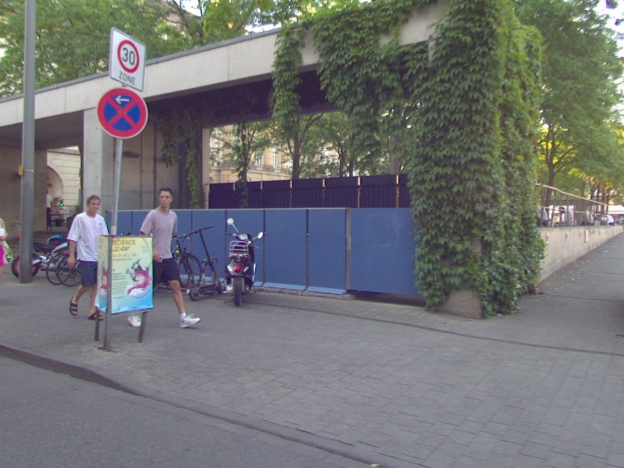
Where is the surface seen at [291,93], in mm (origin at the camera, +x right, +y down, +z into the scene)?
(-392, -2541, 9978)

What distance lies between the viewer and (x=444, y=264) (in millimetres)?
8469

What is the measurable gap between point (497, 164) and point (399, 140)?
1552mm

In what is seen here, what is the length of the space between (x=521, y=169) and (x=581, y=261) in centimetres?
875

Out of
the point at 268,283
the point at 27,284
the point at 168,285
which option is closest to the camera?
the point at 168,285

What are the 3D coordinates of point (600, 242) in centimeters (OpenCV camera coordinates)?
(1126, 31, 2240)

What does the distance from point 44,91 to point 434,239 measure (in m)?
11.7

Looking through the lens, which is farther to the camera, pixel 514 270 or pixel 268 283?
pixel 268 283

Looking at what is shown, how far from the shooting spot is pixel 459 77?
811 cm

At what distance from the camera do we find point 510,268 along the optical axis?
8.75 metres

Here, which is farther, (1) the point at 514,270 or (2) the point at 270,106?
(2) the point at 270,106

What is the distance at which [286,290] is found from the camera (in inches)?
399

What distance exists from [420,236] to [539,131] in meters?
3.86

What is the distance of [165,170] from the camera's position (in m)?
15.7

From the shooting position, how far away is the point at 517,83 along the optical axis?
9278mm

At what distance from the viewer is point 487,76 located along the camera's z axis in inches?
316

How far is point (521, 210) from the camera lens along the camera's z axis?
924 cm

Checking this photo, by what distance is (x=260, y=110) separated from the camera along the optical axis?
14594mm

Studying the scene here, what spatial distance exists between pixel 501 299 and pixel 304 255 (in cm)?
338

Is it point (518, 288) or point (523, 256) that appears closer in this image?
point (518, 288)

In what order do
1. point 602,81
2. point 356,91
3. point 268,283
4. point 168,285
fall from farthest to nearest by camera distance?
point 602,81 > point 268,283 > point 356,91 > point 168,285

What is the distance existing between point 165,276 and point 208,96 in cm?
689

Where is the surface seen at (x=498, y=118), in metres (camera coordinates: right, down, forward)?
(2.80, -1.71, 8.42)
